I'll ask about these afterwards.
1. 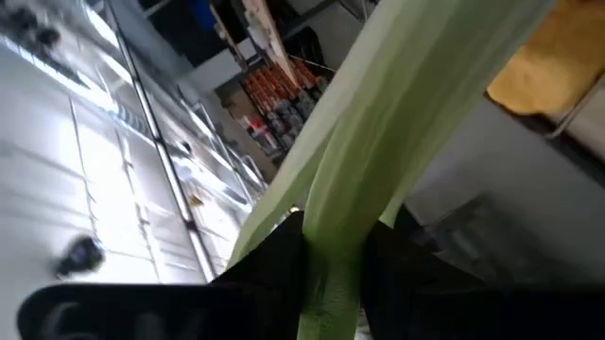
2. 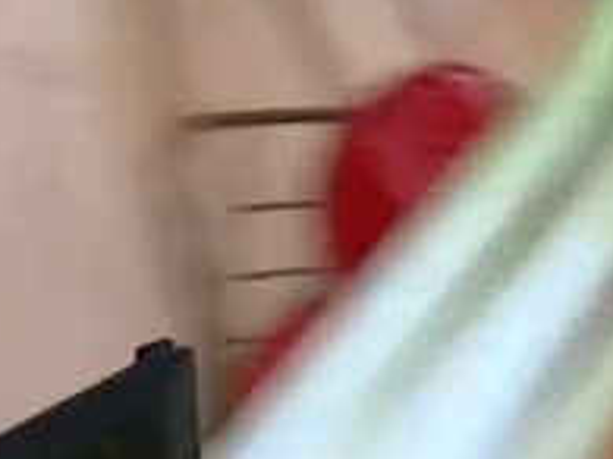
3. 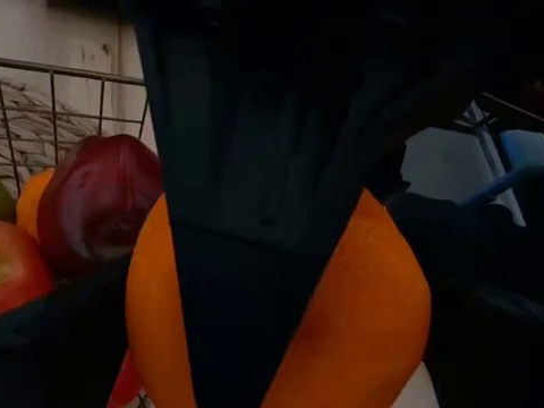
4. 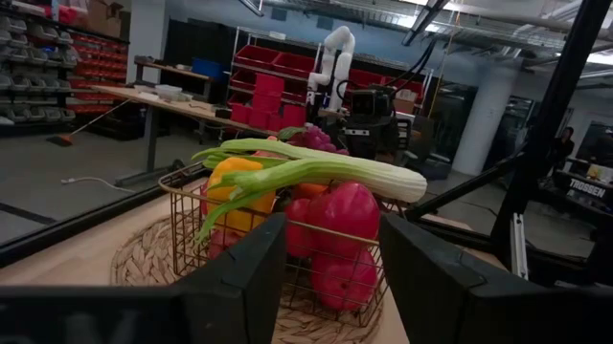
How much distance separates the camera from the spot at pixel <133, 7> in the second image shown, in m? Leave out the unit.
0.56
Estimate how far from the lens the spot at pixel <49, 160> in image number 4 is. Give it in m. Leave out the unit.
2.81
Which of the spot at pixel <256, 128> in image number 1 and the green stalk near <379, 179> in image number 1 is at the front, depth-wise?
green stalk near <379, 179> in image number 1
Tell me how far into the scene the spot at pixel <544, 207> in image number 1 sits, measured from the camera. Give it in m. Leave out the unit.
1.99
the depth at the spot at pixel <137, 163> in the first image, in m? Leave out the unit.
4.15
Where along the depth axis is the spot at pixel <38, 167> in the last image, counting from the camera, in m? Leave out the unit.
2.63
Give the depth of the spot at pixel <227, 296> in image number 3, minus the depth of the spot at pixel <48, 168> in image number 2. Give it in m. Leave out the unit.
-0.41
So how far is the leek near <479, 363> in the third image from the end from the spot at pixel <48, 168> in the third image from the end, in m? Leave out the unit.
0.32
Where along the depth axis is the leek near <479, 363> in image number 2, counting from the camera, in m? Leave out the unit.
0.19
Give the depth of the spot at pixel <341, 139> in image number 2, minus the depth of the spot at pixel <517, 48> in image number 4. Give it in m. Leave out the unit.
-4.54
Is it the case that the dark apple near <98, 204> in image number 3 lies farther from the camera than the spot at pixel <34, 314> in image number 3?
Yes.
